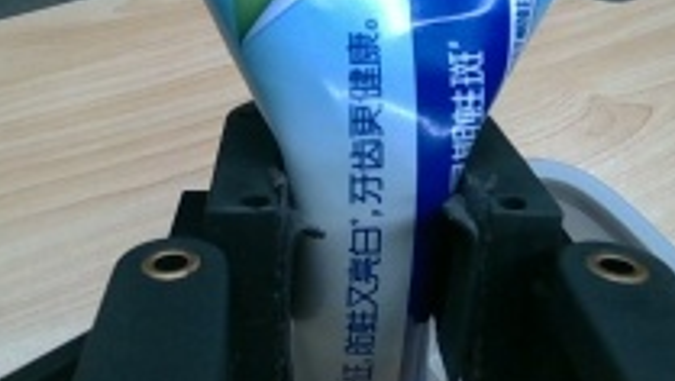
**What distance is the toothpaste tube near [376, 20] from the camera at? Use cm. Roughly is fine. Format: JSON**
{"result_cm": 8}

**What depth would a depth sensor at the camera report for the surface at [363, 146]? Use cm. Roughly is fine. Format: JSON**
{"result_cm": 8}

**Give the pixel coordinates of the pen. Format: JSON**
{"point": null}

